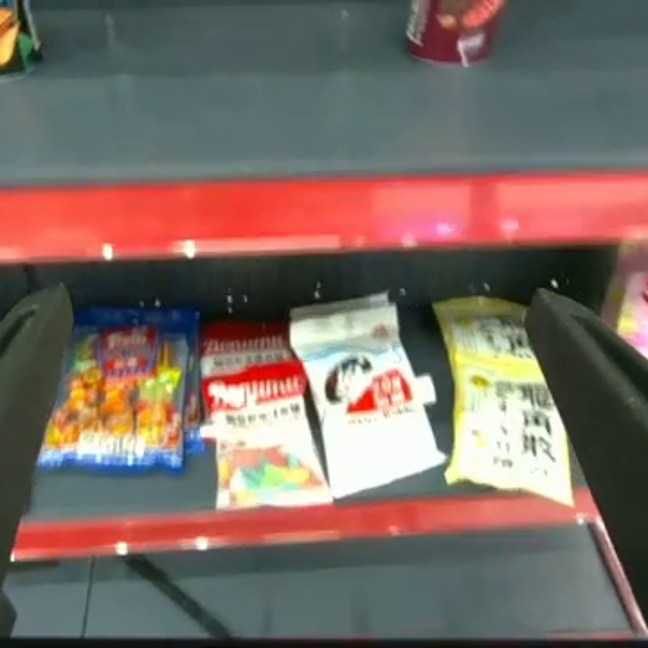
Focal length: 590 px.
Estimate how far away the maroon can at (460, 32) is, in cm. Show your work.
Real span ~ 6.3 cm
Opposite edges: (407, 32), (494, 32)
Apparent span = 494 - 407 = 87 px
Distance = focal length * real span / apparent span = 590 * 6.3 / 87 = 42.7 cm
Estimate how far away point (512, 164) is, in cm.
33.8
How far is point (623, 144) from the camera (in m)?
0.35
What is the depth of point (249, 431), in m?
0.66
